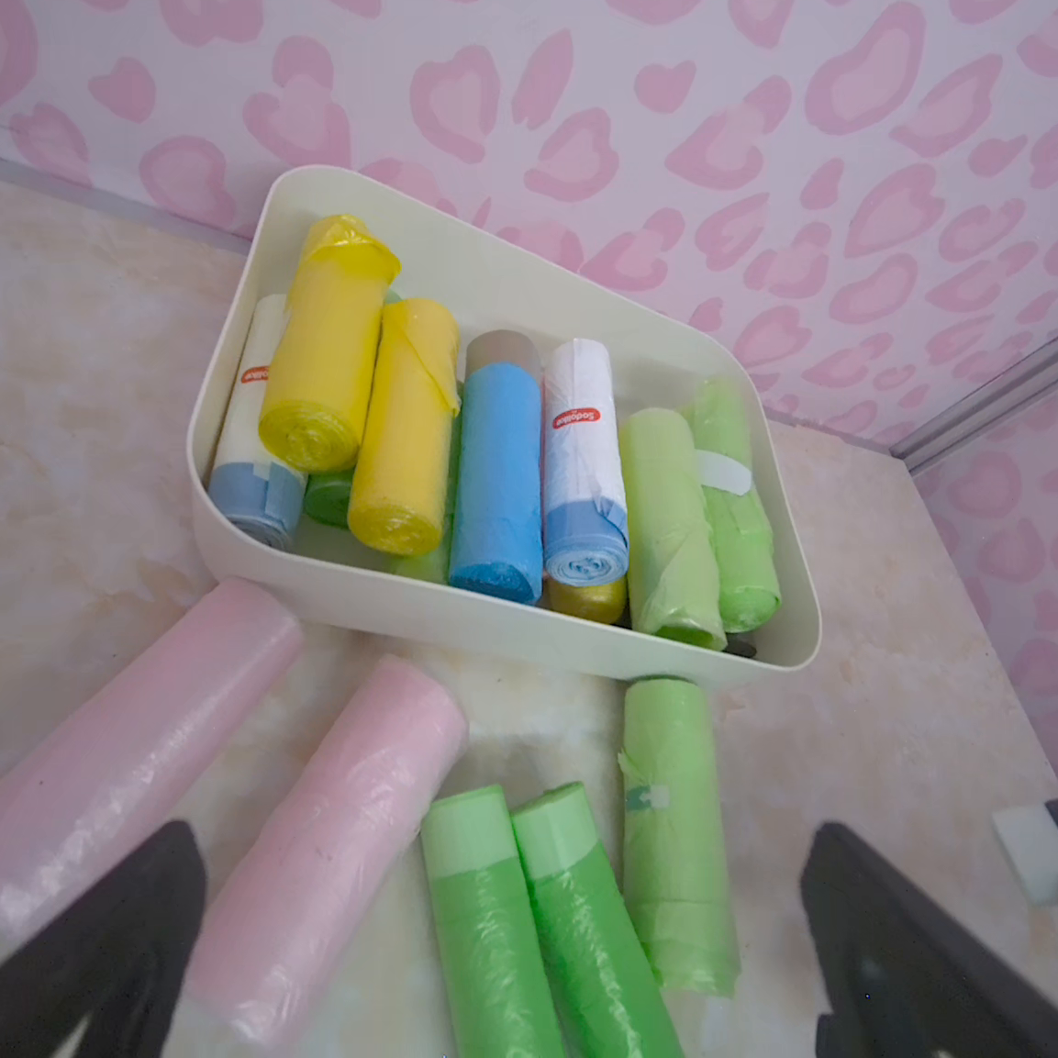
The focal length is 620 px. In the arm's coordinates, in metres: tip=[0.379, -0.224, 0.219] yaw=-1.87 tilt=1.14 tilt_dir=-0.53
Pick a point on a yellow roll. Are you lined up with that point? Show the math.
Yellow roll: at (322, 367)
Spot straight below the gripper: (290, 921)
Error right in the picture ~ -0.033 m (as if seen from straight overhead; perspective puts the point's pixel right of the landing spot)
Error up in the picture ~ 0.200 m
Picture right, in the arm's axes = (cos(yaw), sin(yaw)) = (cos(-1.87), sin(-1.87)) = (-0.295, -0.956)
Picture up, in the arm's axes = (-sin(yaw), cos(yaw)) = (0.956, -0.295)
Move = error right * picture right + error up * picture up = -0.033 * (-0.295, -0.956) + 0.200 * (0.956, -0.295) = (0.201, -0.027) m
New position = tip + move = (0.379, -0.224) + (0.201, -0.027) = (0.580, -0.251) m
Distance to move = sqrt(0.201**2 + (-0.027)**2) = 0.203 m
Lined up (within 0.02 m)? 0.203 >= 0.02, so no
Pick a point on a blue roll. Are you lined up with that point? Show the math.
Blue roll: at (499, 555)
Spot straight below the gripper: (290, 921)
Error right in the picture ~ 0.060 m
Error up in the picture ~ 0.132 m
Picture right, in the arm's axes = (cos(yaw), sin(yaw)) = (cos(-1.87), sin(-1.87)) = (-0.295, -0.956)
Picture up, in the arm's axes = (-sin(yaw), cos(yaw)) = (0.956, -0.295)
Move = error right * picture right + error up * picture up = 0.060 * (-0.295, -0.956) + 0.132 * (0.956, -0.295) = (0.108, -0.096) m
New position = tip + move = (0.379, -0.224) + (0.108, -0.096) = (0.487, -0.320) m
Distance to move = sqrt(0.108**2 + (-0.096)**2) = 0.144 m
Lined up (within 0.02 m)? 0.144 >= 0.02, so no
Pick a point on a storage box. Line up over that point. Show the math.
Storage box: at (499, 287)
Spot straight below the gripper: (290, 921)
Error right in the picture ~ 0.072 m
Error up in the picture ~ 0.358 m
Picture right, in the arm's axes = (cos(yaw), sin(yaw)) = (cos(-1.87), sin(-1.87)) = (-0.295, -0.956)
Picture up, in the arm's axes = (-sin(yaw), cos(yaw)) = (0.956, -0.295)
Move = error right * picture right + error up * picture up = 0.072 * (-0.295, -0.956) + 0.358 * (0.956, -0.295) = (0.321, -0.174) m
New position = tip + move = (0.379, -0.224) + (0.321, -0.174) = (0.700, -0.398) m
Distance to move = sqrt(0.321**2 + (-0.174)**2) = 0.365 m
Lined up already (within 0.02 m)? 0.365 >= 0.02, so no
